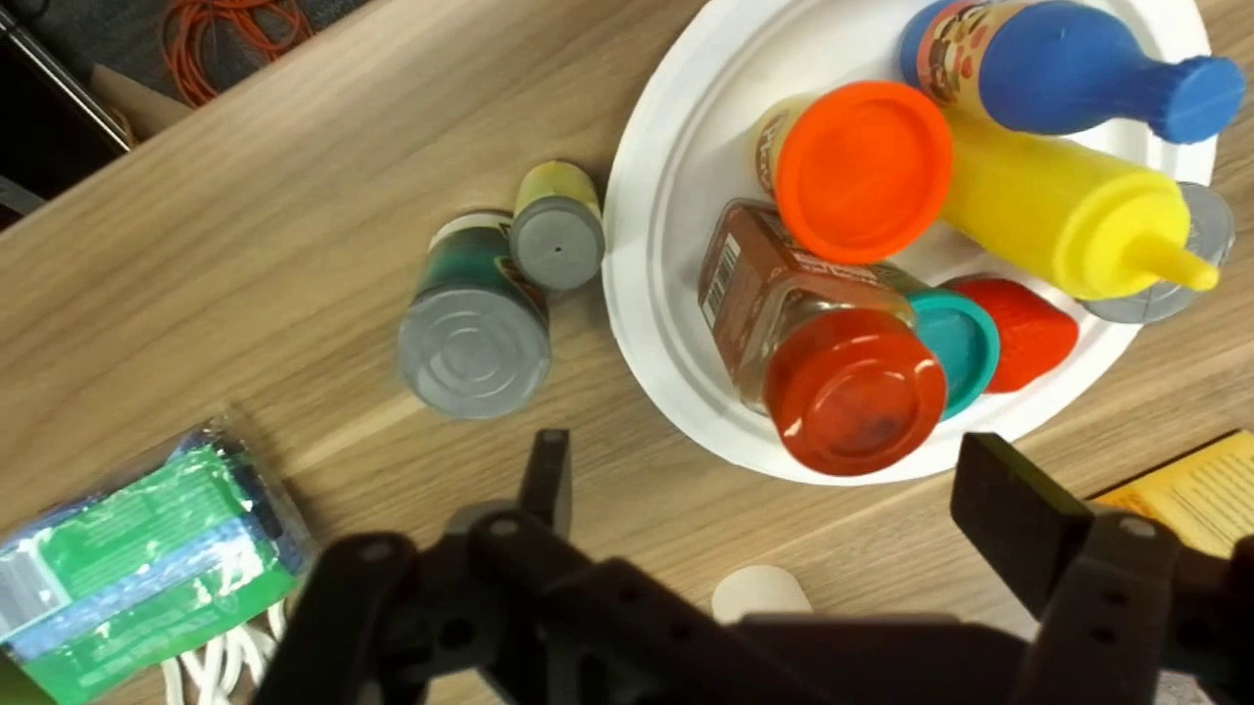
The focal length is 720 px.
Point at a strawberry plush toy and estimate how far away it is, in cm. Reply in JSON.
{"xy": [1034, 337], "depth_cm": 25.1}
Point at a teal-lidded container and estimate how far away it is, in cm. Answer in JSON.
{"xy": [960, 344], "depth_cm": 23.8}
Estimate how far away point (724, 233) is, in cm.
24.6
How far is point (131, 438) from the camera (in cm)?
28.7
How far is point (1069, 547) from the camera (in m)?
0.12
